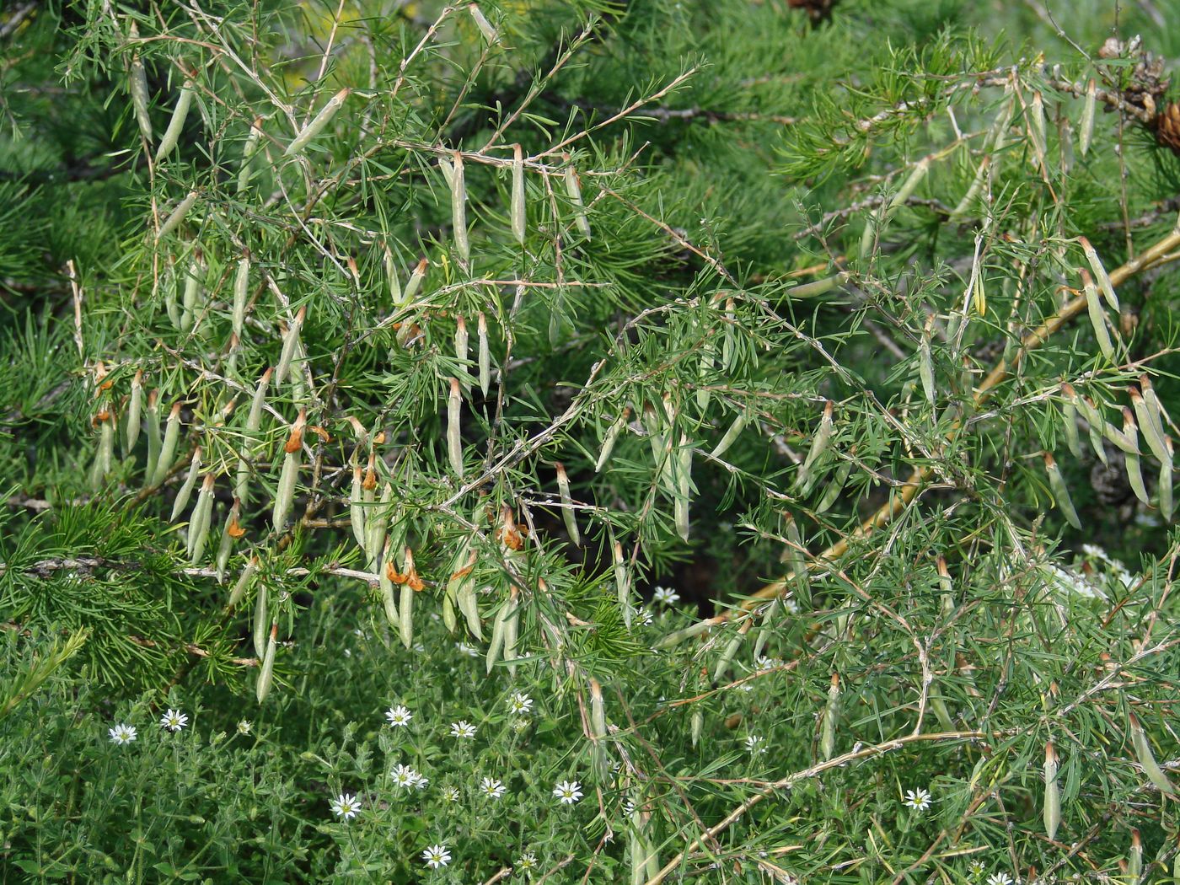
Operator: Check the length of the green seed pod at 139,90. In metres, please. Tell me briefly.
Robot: Estimated 0.03 m.
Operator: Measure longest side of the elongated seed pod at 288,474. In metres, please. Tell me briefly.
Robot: Around 0.03 m, longest side.
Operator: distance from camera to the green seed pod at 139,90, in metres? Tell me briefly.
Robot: It's 0.56 m away.
